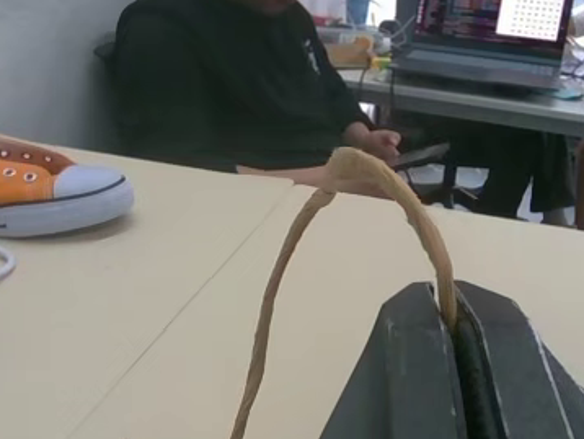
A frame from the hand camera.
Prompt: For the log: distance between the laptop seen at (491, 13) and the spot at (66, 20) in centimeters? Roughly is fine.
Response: approx 79 cm

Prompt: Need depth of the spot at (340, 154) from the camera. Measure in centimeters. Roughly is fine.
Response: Maybe 11 cm.

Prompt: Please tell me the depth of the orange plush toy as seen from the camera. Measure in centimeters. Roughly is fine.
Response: No orange plush toy in view, so I can't say.

